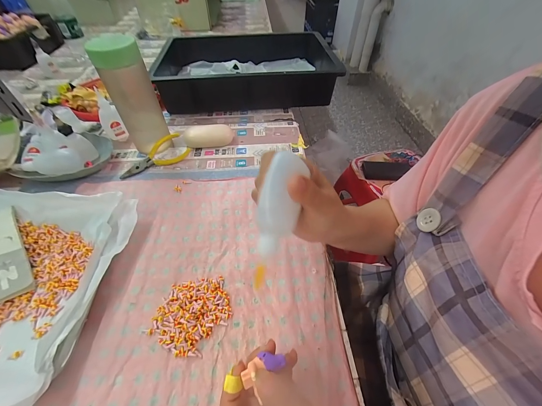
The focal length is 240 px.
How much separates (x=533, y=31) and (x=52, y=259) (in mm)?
2145

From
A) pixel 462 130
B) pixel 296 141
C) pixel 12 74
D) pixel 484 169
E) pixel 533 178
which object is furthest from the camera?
pixel 12 74

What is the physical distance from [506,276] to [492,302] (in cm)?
3.3

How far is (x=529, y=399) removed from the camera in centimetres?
15.7

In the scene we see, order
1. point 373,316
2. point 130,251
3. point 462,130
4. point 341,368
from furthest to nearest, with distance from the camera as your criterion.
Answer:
point 373,316 → point 130,251 → point 341,368 → point 462,130

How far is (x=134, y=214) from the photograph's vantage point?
34.7 centimetres

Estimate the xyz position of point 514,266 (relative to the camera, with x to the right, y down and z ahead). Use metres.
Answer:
(0.179, 0.047, 0.180)

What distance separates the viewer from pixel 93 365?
0.26m

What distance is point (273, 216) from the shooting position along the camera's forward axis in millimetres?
182

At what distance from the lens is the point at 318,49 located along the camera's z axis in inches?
31.35

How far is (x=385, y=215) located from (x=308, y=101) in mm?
399

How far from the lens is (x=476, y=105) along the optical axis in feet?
0.73

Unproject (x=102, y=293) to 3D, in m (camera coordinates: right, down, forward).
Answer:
(-0.208, 0.112, 0.302)

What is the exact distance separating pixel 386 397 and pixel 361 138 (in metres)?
1.78

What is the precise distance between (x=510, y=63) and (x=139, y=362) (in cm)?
204.8

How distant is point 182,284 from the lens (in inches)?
12.03

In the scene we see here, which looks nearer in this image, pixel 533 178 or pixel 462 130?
pixel 533 178

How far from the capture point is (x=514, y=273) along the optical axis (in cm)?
17.9

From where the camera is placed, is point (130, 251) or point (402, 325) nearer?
point (402, 325)

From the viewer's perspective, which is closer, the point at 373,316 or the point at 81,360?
the point at 81,360

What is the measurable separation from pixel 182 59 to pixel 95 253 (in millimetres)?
717

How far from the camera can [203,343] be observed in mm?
267

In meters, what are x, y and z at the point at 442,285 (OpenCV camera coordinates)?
(0.145, 0.070, 0.206)
